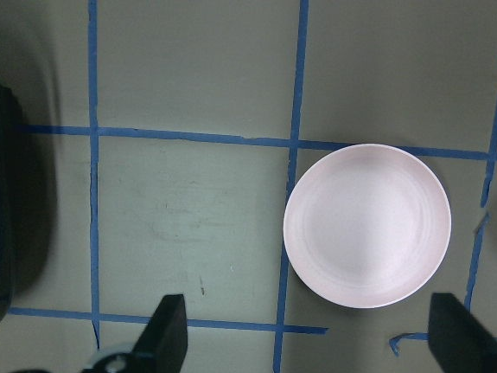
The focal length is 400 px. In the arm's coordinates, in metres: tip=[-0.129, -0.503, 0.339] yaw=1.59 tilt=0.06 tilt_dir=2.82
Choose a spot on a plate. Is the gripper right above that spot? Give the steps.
Plate: at (366, 225)
Where the gripper would land: (287, 199)
Offset right in the picture ≈ 0.096 m
Offset up in the picture ≈ -0.035 m
Picture right, in the arm's axes = (cos(yaw), sin(yaw)) = (cos(1.59), sin(1.59)) = (-0.019, 1.000)
Picture up, in the arm's axes = (-sin(yaw), cos(yaw)) = (-1.000, -0.019)
Move = offset right × picture right + offset up × picture up = 0.096 × (-0.019, 1.000) + (-0.035) × (-1.000, -0.019) = (0.033, 0.097) m
Goal = tip + move = (-0.129, -0.503) + (0.033, 0.097) = (-0.096, -0.406) m
Length of the move = √(0.033² + 0.097²) = 0.102 m
Lined up (within 0.02 m)? 0.102 ≥ 0.02, so no
